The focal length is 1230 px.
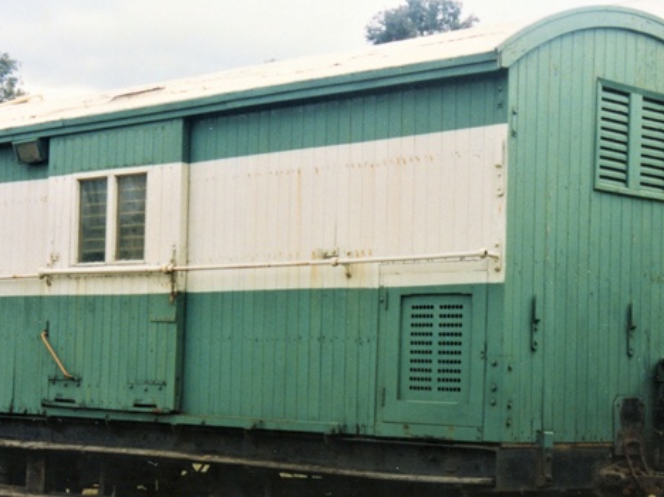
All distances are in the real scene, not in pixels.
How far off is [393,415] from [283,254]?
1513 millimetres

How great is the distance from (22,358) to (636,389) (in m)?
5.19

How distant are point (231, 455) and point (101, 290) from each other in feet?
6.23

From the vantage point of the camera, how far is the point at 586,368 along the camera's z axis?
8.12m

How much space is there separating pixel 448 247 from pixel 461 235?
12 cm

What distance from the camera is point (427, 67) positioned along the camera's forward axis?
796 centimetres

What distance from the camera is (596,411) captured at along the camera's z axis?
819 cm

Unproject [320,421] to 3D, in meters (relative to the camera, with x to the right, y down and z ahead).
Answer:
(-0.08, 1.18, 8.41)

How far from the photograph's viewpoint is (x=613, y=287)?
8392mm

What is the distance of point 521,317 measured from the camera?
25.2ft

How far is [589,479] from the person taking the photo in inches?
317

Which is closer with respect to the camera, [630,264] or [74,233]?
[630,264]

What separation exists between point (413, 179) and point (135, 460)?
11.5ft

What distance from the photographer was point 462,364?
7.72 meters

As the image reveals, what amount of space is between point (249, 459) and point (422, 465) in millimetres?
1502

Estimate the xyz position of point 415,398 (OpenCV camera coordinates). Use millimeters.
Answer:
(539, 967, 7950)

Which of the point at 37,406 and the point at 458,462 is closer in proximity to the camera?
the point at 458,462

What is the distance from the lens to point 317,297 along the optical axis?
8566 mm

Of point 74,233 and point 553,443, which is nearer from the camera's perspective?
point 553,443

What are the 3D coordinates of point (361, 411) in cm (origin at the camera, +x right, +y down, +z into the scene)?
(20, 108, 819)

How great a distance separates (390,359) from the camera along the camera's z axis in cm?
808
